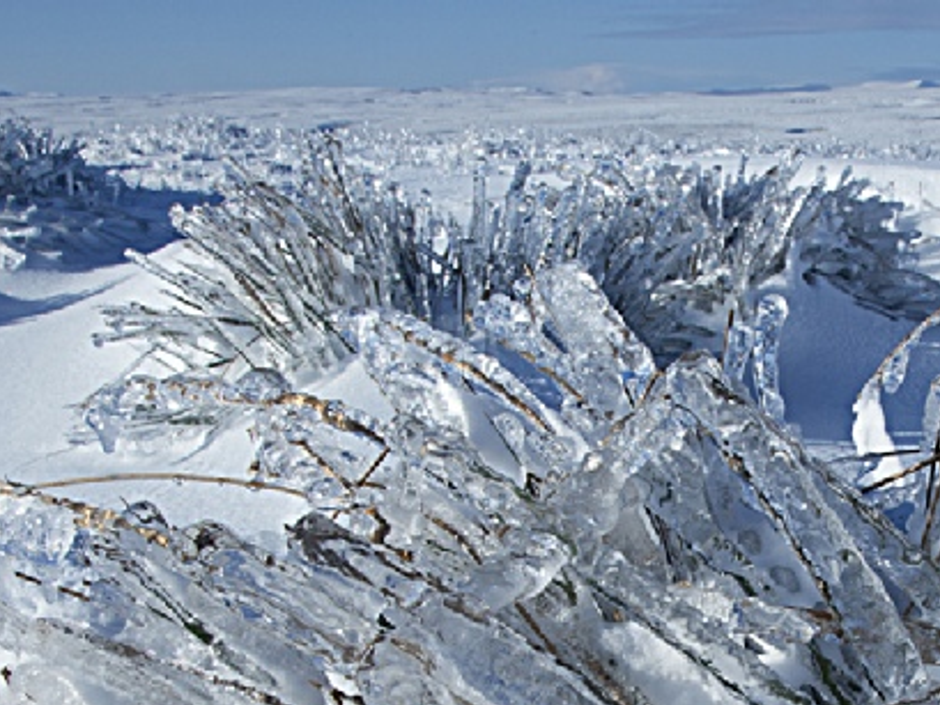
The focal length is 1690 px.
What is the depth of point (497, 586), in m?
1.094
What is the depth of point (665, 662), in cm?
113.6
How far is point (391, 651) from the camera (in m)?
1.073
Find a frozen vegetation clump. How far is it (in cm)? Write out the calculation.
Pixel: (504, 239)
Endpoints: (111, 322), (897, 233)
Size in the image = √((897 - 111)² + (322 - 233)²) = 791 px
Actual size ≈ 105.0 cm
Distance = focal length × actual size / size in the image = 1690 × 105.0 / 791 = 224.3 cm
